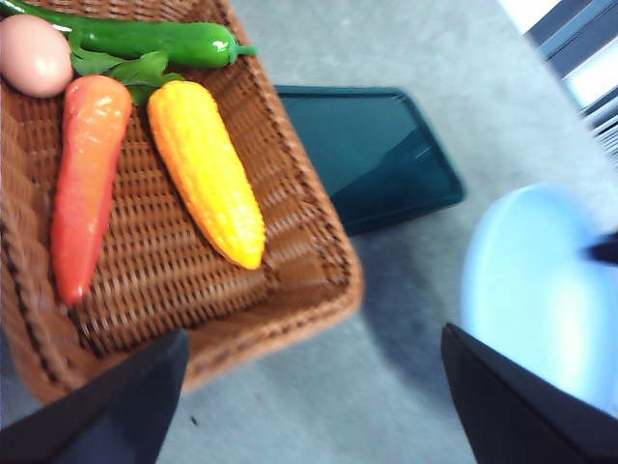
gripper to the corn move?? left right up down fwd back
Left: 7.0 centimeters, then up: 0.8 centimeters, then forward: 17.3 centimeters

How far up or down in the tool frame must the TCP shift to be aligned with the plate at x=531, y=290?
Down: 9.0 centimeters

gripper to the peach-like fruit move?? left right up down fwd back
Left: 17.0 centimeters, then up: 7.9 centimeters, then forward: 17.9 centimeters

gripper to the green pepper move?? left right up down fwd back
Left: 11.6 centimeters, then up: 9.0 centimeters, then forward: 23.9 centimeters

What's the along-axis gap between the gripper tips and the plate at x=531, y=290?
About 19.8 centimeters

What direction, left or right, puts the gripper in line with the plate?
Right

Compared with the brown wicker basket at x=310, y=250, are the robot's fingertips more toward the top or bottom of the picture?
Bottom

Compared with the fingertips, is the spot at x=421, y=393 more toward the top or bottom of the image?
Bottom

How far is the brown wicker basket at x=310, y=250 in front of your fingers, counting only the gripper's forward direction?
About 18.1 centimeters

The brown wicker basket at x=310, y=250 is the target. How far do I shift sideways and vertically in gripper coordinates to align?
Left: 0.5 centimeters, then down: 5.0 centimeters

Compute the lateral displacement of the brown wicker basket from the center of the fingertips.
Left: 0.5 centimeters

